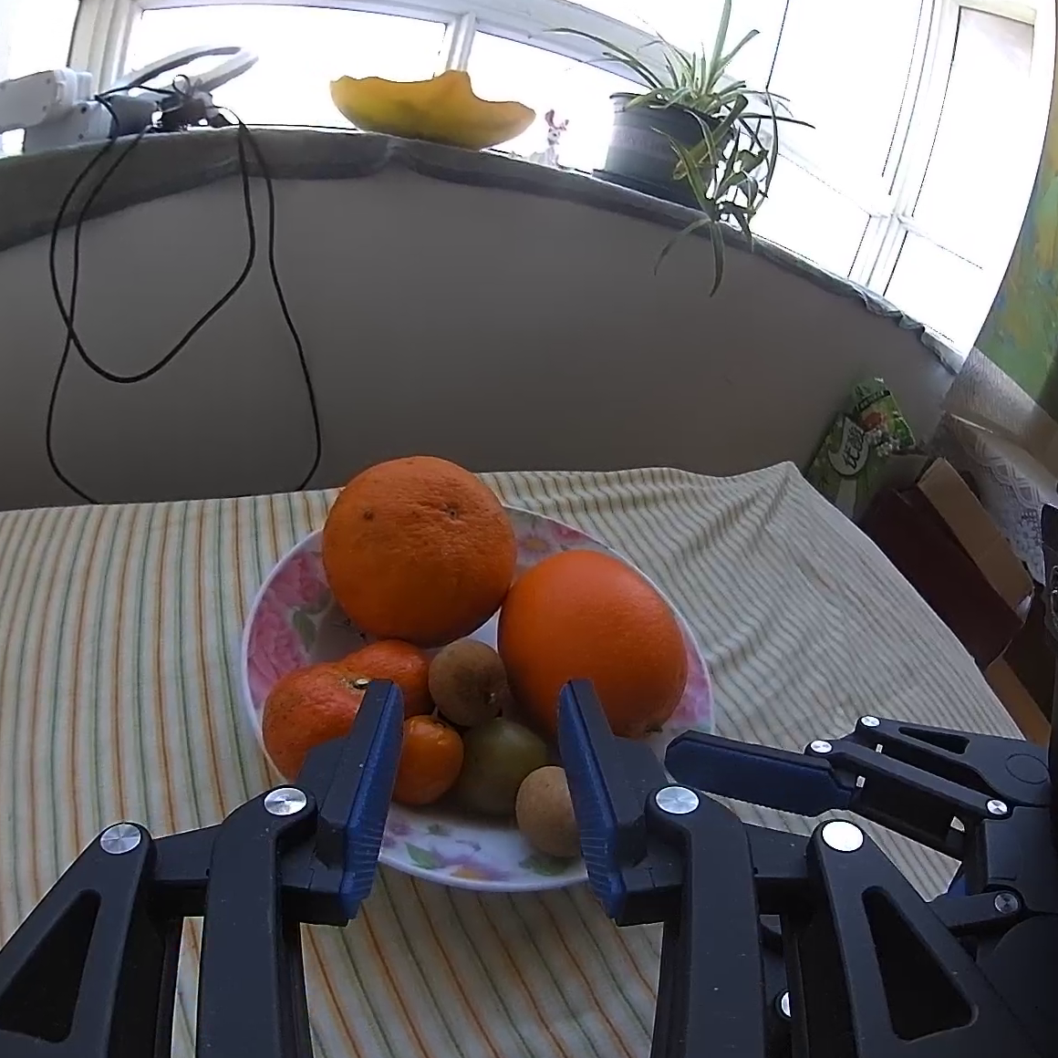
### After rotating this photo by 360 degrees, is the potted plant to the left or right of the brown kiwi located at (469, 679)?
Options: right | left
right

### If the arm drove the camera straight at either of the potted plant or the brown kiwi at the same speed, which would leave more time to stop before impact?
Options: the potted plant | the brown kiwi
the potted plant

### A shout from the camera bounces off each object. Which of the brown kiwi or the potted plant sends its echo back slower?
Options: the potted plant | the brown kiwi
the potted plant

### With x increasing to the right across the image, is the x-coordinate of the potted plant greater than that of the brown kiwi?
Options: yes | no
yes

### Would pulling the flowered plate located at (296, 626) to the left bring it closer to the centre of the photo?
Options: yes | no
no

